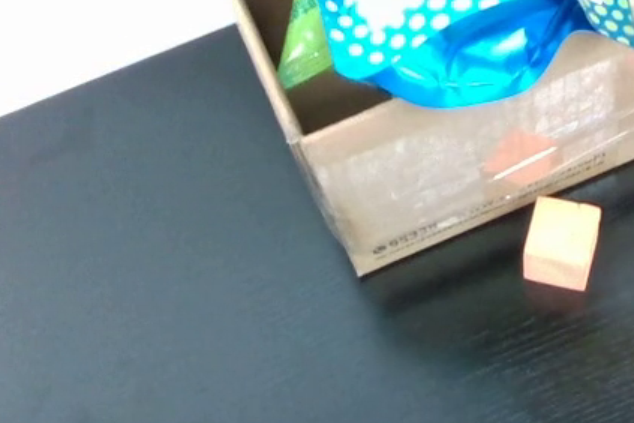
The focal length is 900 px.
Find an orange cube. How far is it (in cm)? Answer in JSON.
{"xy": [564, 227], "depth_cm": 50.2}
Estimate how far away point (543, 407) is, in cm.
49.7
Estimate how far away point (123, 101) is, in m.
0.617
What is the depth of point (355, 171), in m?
0.426
